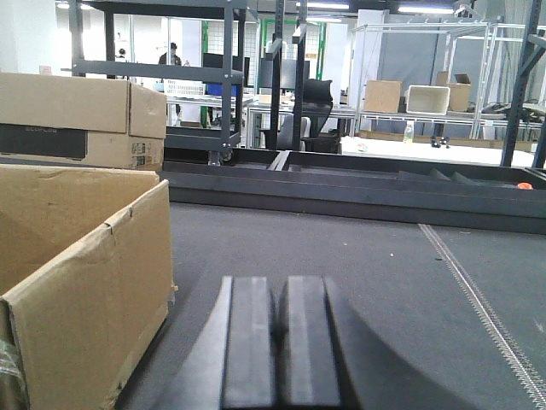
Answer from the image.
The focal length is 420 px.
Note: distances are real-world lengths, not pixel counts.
The estimated distance from pixel x=338, y=261 to pixel x=486, y=395 is 0.349 m.
The Euclidean distance from pixel x=537, y=270 to pixel x=147, y=161 measures 0.988 m.
The camera sees pixel x=280, y=363 at a depth of 0.081 m.
Pixel x=486, y=395 sits 0.478 m from the camera.
In this photo, of pixel x=488, y=179 and pixel x=276, y=342, the more distant one is pixel x=488, y=179.
